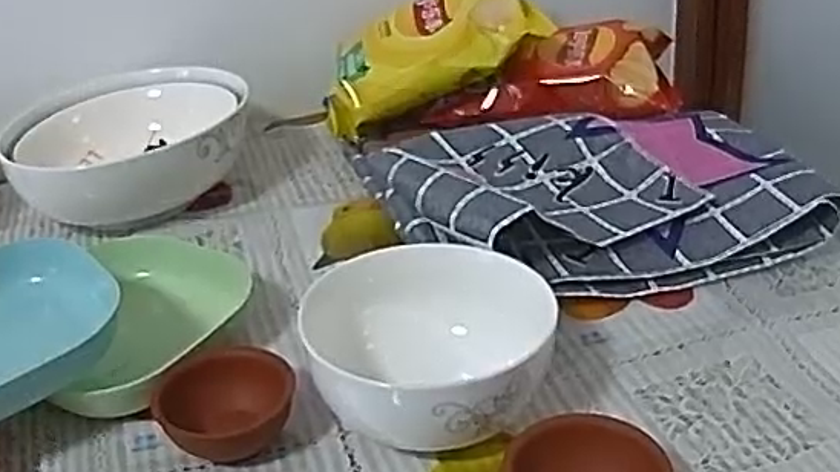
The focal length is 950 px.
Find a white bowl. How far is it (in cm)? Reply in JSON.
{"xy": [428, 342], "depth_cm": 48.8}
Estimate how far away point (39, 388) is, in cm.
41.6
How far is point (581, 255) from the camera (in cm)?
55.3
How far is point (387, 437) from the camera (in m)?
0.43
